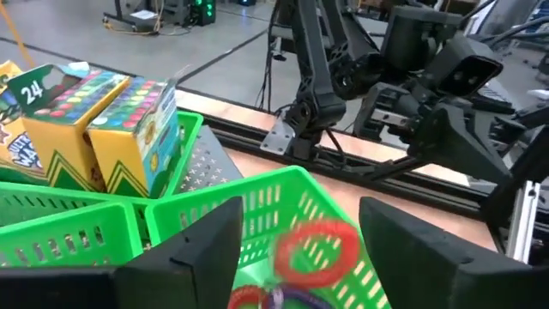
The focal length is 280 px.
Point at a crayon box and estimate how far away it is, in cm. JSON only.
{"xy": [63, 95], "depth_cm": 17.0}
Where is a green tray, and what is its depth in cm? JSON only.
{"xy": [286, 198], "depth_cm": 21.9}
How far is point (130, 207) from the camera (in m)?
0.161
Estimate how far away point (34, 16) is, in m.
3.704
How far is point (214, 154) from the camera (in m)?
0.306
